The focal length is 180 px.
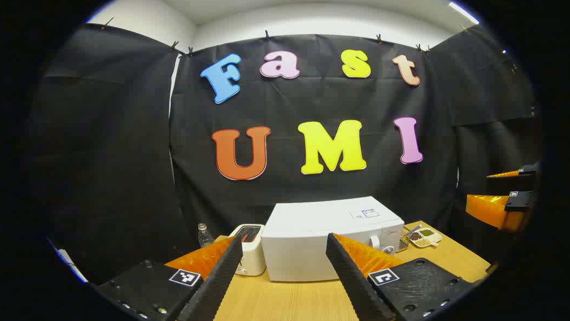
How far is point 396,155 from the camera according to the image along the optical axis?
2.673 feet

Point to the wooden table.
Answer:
(290,310)

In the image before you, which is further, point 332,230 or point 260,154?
point 260,154

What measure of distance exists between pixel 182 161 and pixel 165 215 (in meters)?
0.332

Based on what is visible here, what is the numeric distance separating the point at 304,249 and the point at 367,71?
1.072 m

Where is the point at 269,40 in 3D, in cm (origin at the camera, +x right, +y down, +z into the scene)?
(-10.3, -86.5, 85.1)

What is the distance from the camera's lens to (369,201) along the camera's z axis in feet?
1.848

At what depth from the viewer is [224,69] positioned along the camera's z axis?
83.3 centimetres

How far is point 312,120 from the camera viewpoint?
844mm

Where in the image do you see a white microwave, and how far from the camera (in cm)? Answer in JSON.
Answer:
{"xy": [322, 236], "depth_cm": 38.2}

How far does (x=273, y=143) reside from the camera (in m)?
0.837

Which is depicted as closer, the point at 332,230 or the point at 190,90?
the point at 332,230

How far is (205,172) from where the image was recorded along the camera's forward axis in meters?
0.808

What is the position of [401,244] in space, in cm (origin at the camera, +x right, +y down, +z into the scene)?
(46.2, 38.1, 49.7)

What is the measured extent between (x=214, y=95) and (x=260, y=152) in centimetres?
45.2

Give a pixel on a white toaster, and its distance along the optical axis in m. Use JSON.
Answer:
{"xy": [249, 247], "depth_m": 0.450}

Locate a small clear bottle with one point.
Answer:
[204,234]

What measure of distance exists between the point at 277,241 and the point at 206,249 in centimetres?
32.4

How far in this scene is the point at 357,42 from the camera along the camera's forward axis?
82.9 centimetres

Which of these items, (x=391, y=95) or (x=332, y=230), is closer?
(x=332, y=230)

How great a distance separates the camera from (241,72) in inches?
33.08
